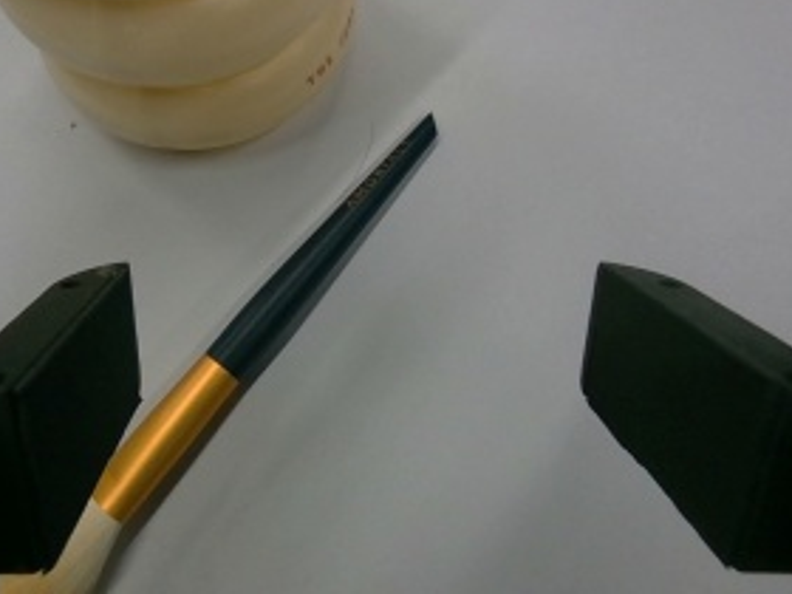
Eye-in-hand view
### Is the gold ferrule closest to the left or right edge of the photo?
Left.

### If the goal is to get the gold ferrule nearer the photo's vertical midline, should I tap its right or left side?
Left.

